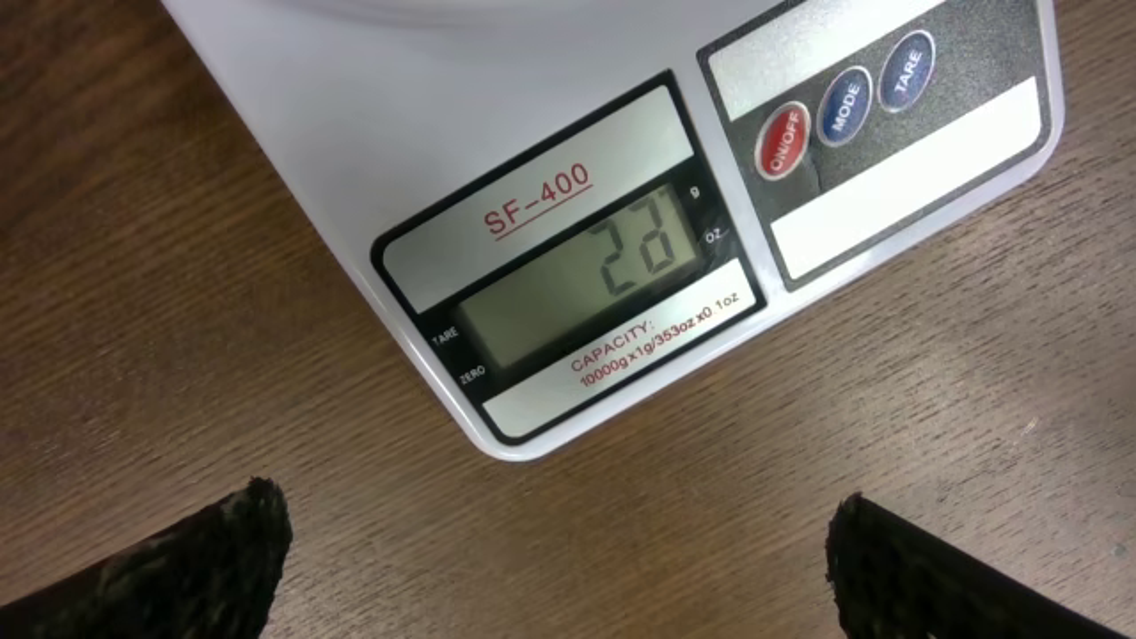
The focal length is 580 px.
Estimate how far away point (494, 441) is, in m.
0.13
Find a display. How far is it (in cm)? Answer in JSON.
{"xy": [636, 247], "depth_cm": 12.1}
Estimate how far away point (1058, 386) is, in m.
0.16
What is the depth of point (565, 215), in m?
0.12
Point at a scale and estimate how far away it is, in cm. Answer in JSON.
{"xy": [597, 178], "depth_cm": 11.4}
